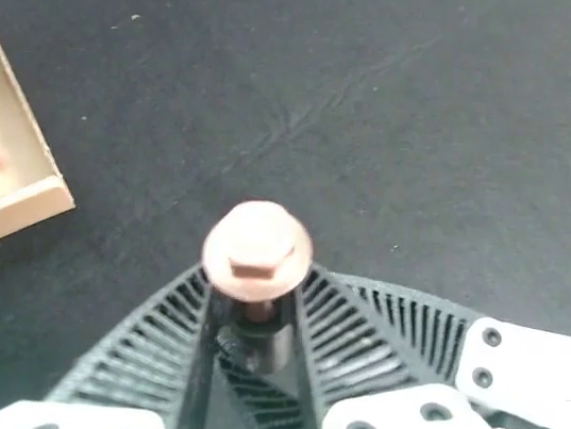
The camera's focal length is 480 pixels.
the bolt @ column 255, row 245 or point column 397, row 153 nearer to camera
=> The bolt @ column 255, row 245
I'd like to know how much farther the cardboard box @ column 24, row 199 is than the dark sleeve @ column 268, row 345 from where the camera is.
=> 10.7 cm
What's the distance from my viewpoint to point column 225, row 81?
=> 31.2 cm
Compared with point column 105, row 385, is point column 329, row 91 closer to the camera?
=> No
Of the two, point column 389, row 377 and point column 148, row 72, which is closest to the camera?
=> Point column 389, row 377
